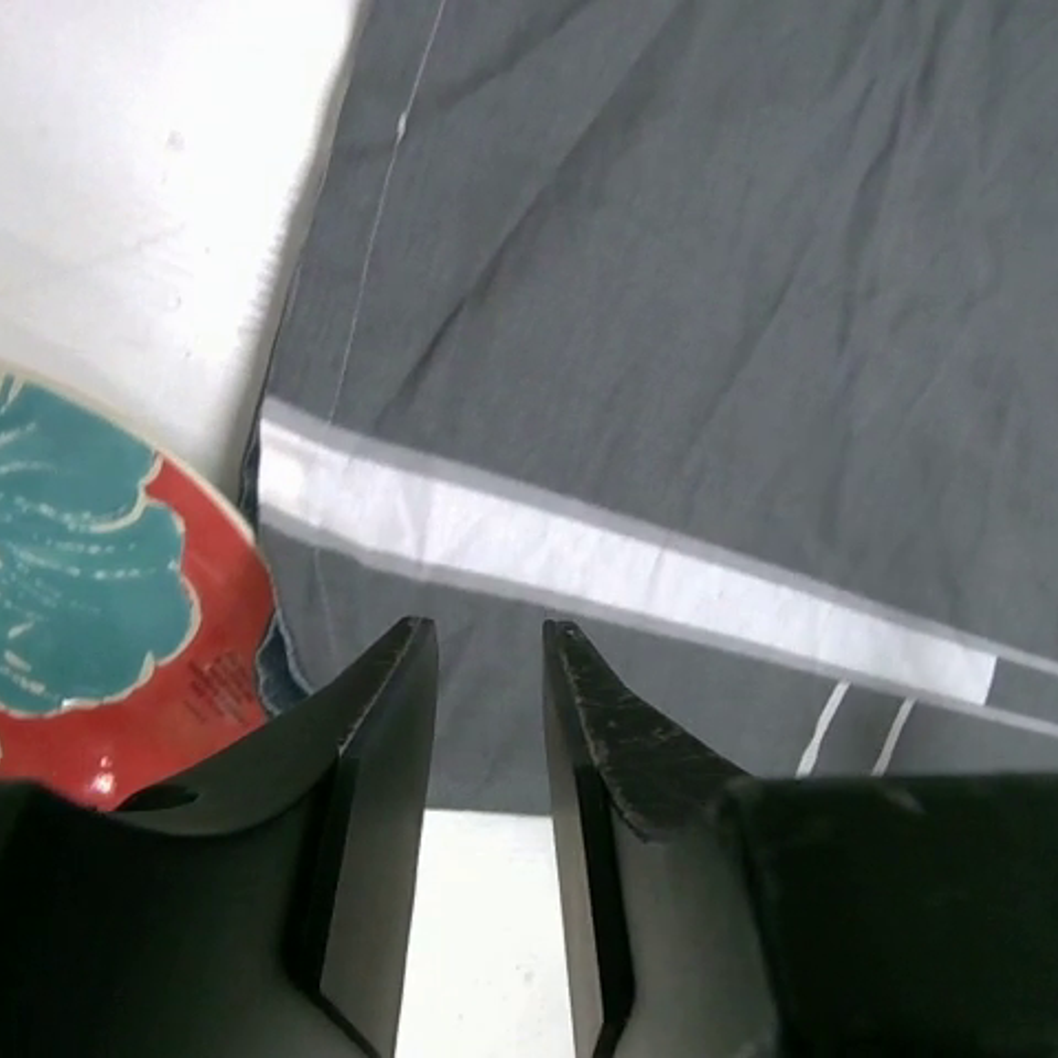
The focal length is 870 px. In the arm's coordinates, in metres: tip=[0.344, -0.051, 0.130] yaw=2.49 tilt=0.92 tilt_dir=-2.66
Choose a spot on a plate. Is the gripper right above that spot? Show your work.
Plate: pixel (38, 600)
Going straight down, the gripper lands at: (309, 572)
Gap right in the image ≈ -0.068 m
Gap up in the image ≈ -0.002 m
Image right, in the arm's axes = (cos(yaw), sin(yaw)) = (cos(2.49), sin(2.49)) = (-0.795, 0.606)
Image up, in the arm's axes = (-sin(yaw), cos(yaw)) = (-0.606, -0.795)
Move = gap right × image right + gap up × image up = -0.068 × (-0.795, 0.606) + (-0.002) × (-0.606, -0.795) = (0.055, -0.040) m
Goal = tip + move = (0.344, -0.051) + (0.055, -0.040) = (0.399, -0.091) m
Distance to move = √(0.055² + (-0.040)²) = 0.068 m
Lined up (within 0.02 m)? 0.068 ≥ 0.02, so no
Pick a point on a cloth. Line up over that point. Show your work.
Cloth: pixel (763, 336)
Going straight down, the gripper lands at: (309, 572)
Gap right in the image ≈ 0.174 m
Gap up in the image ≈ 0.077 m
Image right, in the arm's axes = (cos(yaw), sin(yaw)) = (cos(2.49), sin(2.49)) = (-0.795, 0.606)
Image up, in the arm's axes = (-sin(yaw), cos(yaw)) = (-0.606, -0.795)
Move = gap right × image right + gap up × image up = 0.174 × (-0.795, 0.606) + 0.077 × (-0.606, -0.795) = (-0.185, 0.044) m
Goal = tip + move = (0.344, -0.051) + (-0.185, 0.044) = (0.159, -0.007) m
Distance to move = √((-0.185)² + 0.044²) = 0.190 m
Lined up already (within 0.02 m)? 0.190 ≥ 0.02, so no
